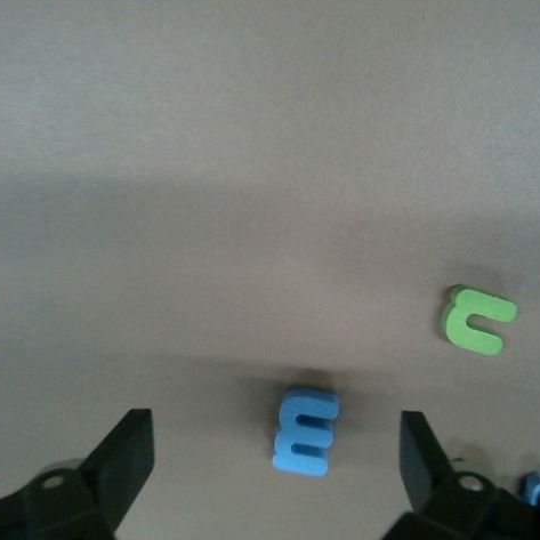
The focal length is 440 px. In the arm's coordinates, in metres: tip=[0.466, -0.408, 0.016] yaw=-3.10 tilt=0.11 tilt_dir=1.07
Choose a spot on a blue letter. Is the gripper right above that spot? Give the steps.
Blue letter: at (305, 428)
Where the gripper would land: (281, 411)
Gap right in the image ≈ 0.010 m
Gap up in the image ≈ -0.008 m
Image right, in the arm's axes = (cos(yaw), sin(yaw)) = (cos(-3.10), sin(-3.10)) = (-0.999, -0.042)
Image up, in the arm's axes = (-sin(yaw), cos(yaw)) = (0.042, -0.999)
Move = gap right × image right + gap up × image up = 0.010 × (-0.999, -0.042) + (-0.008) × (0.042, -0.999) = (-0.010, 0.008) m
Target = tip + move = (0.466, -0.408) + (-0.010, 0.008) = (0.456, -0.400) m
Distance to move = √((-0.010)² + 0.008²) = 0.013 m
Lined up (within 0.02 m)? 0.013 < 0.02, so yes
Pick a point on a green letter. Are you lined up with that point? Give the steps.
Green letter: at (459, 323)
Where the gripper would land: (281, 411)
Gap right in the image ≈ 0.070 m
Gap up in the image ≈ 0.038 m
Image right, in the arm's axes = (cos(yaw), sin(yaw)) = (cos(-3.10), sin(-3.10)) = (-0.999, -0.042)
Image up, in the arm's axes = (-sin(yaw), cos(yaw)) = (0.042, -0.999)
Move = gap right × image right + gap up × image up = 0.070 × (-0.999, -0.042) + 0.038 × (0.042, -0.999) = (-0.068, -0.041) m
Target = tip + move = (0.466, -0.408) + (-0.068, -0.041) = (0.398, -0.449) m
Distance to move = √((-0.068)² + (-0.041)²) = 0.079 m
Lined up (within 0.02 m)? 0.079 ≥ 0.02, so no
